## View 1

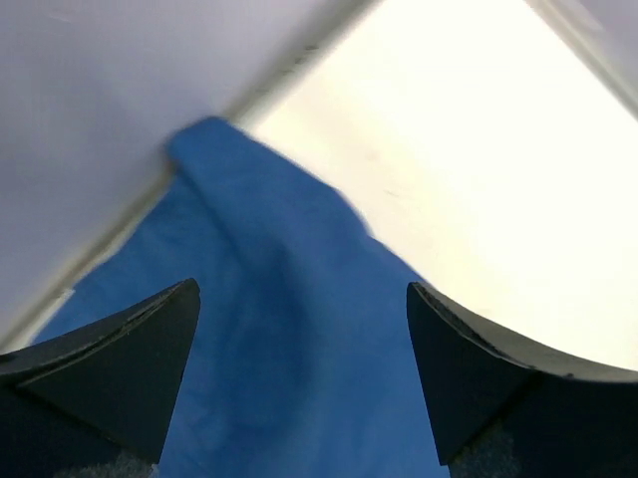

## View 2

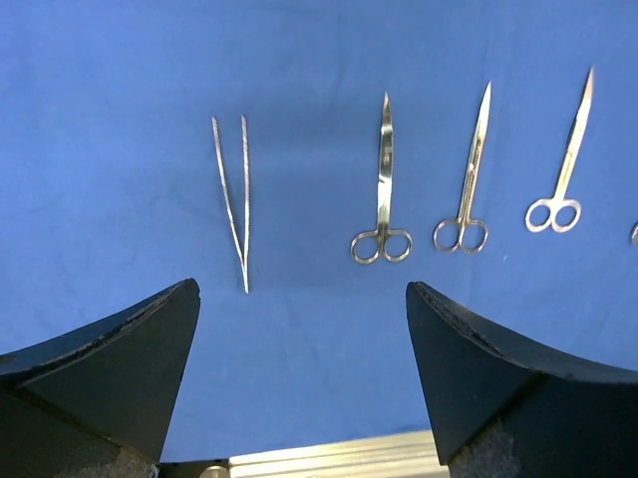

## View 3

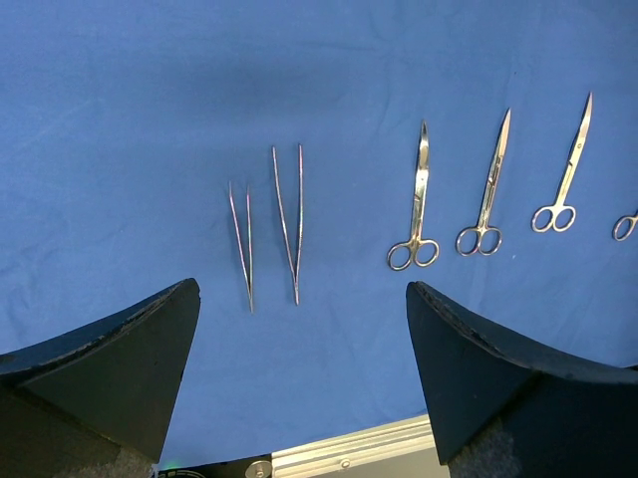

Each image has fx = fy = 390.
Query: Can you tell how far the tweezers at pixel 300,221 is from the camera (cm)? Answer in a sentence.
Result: The distance between the lens and the tweezers at pixel 300,221 is 31.6 centimetres.
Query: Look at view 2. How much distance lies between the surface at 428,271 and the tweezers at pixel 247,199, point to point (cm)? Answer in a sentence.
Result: Taking depth into account, the surface at 428,271 and the tweezers at pixel 247,199 are 16.9 centimetres apart.
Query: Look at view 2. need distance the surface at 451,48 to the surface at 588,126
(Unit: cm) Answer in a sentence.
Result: A string stretched from the surface at 451,48 to the surface at 588,126 would measure 14.2 centimetres.
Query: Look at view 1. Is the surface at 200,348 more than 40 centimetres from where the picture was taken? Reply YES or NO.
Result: NO
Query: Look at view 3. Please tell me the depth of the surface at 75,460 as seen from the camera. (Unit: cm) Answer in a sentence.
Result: In camera coordinates, the surface at 75,460 has a depth of 7.5 centimetres.
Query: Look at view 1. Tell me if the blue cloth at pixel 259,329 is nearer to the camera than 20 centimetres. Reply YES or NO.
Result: NO
